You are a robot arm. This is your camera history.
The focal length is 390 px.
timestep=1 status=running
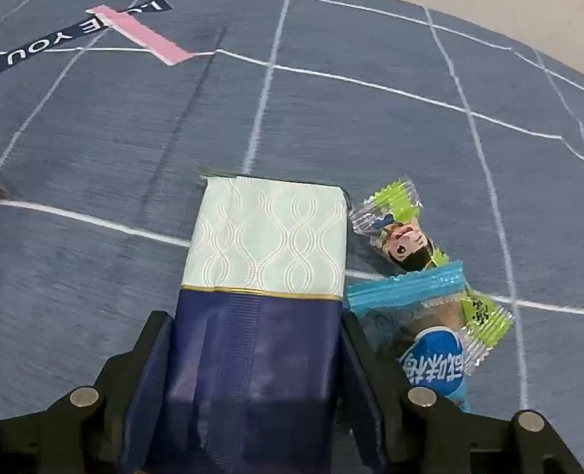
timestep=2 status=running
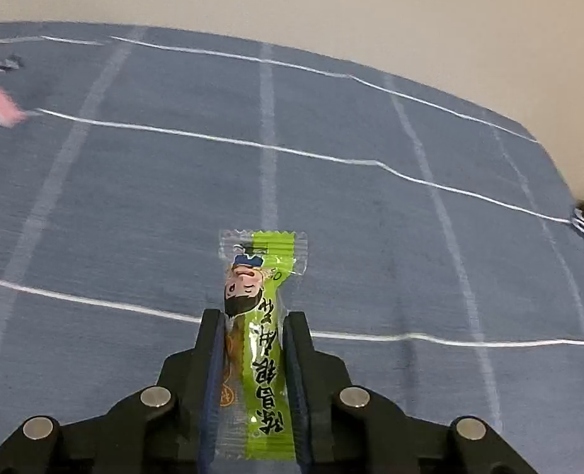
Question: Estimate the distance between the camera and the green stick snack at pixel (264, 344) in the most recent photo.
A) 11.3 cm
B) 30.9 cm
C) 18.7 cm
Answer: A)

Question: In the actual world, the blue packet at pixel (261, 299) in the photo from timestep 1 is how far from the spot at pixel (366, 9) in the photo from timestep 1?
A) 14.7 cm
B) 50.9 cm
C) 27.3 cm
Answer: C)

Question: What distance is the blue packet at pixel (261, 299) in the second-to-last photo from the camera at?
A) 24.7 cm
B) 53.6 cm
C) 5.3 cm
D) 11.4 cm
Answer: D)

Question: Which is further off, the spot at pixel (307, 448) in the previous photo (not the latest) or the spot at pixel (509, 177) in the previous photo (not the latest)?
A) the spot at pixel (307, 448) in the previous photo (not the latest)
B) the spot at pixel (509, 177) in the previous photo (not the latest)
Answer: B)

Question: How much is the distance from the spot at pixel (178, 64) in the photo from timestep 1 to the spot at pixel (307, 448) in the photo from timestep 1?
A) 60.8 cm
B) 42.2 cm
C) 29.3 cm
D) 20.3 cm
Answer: D)

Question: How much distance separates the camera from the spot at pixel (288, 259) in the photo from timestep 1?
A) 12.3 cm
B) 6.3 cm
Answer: A)

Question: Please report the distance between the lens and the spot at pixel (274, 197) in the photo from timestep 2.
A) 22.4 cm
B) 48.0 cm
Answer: A)

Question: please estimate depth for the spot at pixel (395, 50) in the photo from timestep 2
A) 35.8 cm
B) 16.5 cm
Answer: A)

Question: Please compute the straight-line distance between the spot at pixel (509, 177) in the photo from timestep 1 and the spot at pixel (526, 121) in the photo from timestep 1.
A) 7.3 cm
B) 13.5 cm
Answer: A)

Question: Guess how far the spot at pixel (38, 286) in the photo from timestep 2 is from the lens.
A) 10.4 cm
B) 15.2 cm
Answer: B)

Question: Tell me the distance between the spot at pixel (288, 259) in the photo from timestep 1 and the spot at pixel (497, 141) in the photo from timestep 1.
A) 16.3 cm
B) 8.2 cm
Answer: A)

